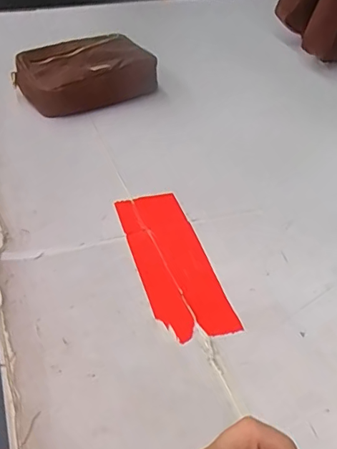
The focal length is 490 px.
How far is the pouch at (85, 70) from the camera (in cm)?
72.6
